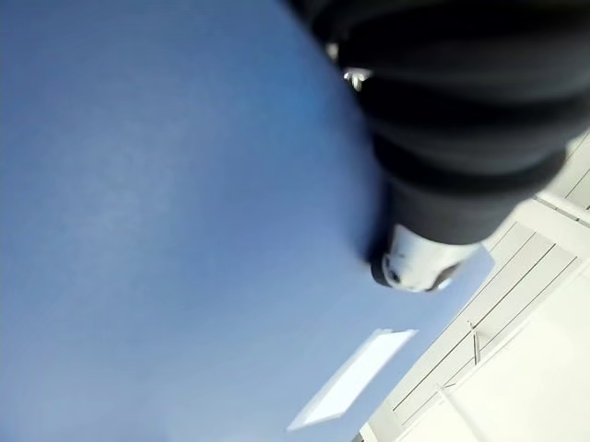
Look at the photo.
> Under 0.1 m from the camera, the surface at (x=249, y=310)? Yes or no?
yes
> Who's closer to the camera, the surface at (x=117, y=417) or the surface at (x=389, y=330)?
the surface at (x=117, y=417)
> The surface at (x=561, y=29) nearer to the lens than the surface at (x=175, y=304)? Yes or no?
yes
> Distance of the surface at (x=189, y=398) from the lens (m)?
~0.071 m
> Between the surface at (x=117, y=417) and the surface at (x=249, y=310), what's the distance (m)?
~0.039 m
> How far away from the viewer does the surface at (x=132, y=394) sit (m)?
~0.064 m
